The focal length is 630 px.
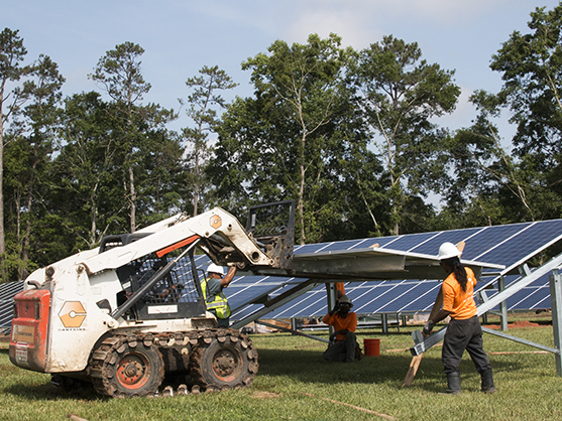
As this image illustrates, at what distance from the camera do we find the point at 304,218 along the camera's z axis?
44821 millimetres

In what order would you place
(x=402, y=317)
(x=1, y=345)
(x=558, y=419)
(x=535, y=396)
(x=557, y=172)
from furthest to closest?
(x=557, y=172)
(x=402, y=317)
(x=1, y=345)
(x=535, y=396)
(x=558, y=419)

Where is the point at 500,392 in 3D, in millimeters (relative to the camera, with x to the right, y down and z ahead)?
(3007, 2489, 8563)

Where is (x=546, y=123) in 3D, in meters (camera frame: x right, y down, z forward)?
(19.13, -6.29, 45.09)

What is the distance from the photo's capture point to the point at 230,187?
158 feet

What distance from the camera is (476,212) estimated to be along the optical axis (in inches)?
1756

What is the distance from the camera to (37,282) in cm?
944

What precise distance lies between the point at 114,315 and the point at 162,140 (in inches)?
1750

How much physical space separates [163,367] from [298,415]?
8.18 ft

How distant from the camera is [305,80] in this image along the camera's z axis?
47.8 meters

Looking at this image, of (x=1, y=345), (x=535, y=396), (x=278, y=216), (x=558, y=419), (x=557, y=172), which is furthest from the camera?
(x=557, y=172)

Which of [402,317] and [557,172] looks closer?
[402,317]

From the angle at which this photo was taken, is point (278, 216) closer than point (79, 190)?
Yes

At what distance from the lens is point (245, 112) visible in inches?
1899

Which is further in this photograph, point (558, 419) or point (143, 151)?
point (143, 151)

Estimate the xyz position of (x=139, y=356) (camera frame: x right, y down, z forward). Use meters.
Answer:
(-1.97, 2.03, 8.83)

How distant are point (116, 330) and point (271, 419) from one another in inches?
116

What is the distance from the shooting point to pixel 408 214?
46864 millimetres

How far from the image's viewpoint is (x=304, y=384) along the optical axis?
1018cm

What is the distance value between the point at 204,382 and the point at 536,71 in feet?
136

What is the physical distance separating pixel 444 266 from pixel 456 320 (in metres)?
0.77

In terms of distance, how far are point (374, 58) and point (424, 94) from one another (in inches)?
181

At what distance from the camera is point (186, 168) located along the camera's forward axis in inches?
2109
